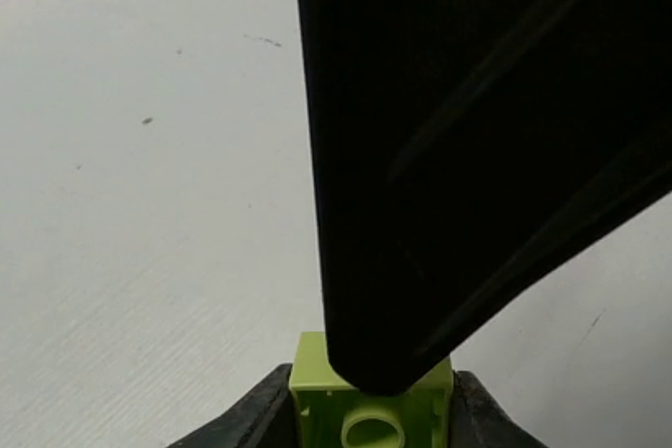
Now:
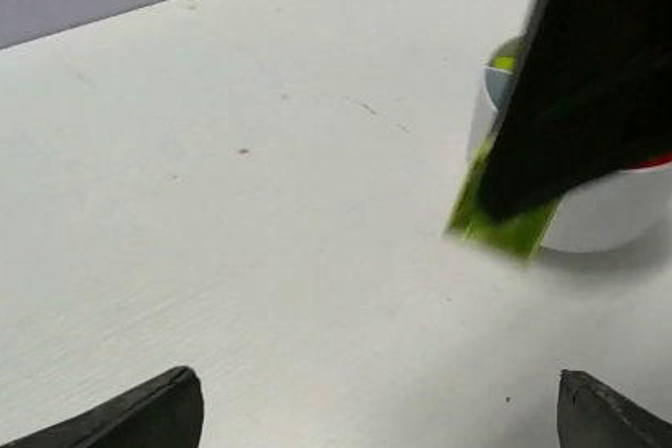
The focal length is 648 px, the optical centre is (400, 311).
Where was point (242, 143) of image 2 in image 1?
[142, 113]
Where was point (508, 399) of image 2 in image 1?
hidden
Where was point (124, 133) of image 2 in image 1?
[15, 133]
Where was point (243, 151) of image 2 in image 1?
[146, 121]
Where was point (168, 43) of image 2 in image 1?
[43, 25]
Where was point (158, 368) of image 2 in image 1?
[100, 371]
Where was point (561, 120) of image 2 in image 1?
moved
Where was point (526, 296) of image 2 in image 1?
hidden
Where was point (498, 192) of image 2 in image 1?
moved
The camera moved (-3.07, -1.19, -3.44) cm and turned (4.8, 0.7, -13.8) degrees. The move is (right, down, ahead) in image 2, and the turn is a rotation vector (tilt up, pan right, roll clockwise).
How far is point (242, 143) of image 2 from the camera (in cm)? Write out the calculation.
Same point in image 1: (142, 113)
Lens distortion: small
Without the rotation = (142, 113) rotated by (-4.8, -0.7, 13.8) degrees = (187, 115)
Parallax in x = 187 - 242 = -55 px
Pixels from centre = 187 - 400 = -213 px
Depth = (focal length · move right - pixels from centre · move ahead) / parallax = (648 · (-3.07) - (-213) · (-3.44)) / (-55) = (-1989.36 - 732.72) / (-55) = -2722.08 / (-55) = 49.5 cm
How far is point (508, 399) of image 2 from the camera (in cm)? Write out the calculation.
Same point in image 1: hidden, so can't triangulate
Depth ≈ 38.4 cm
